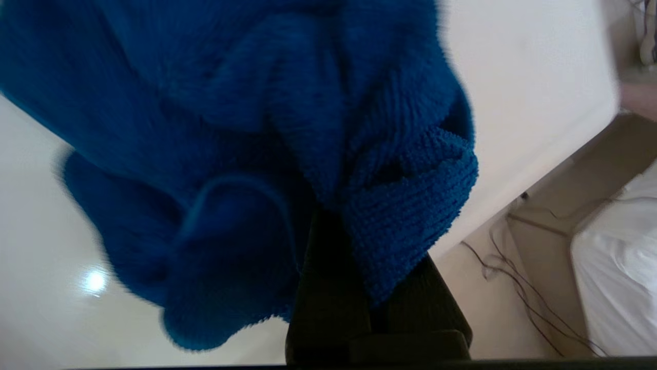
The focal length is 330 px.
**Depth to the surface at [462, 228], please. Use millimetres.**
209

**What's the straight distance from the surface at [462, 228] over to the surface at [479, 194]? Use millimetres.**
24

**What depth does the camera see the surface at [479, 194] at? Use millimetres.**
201

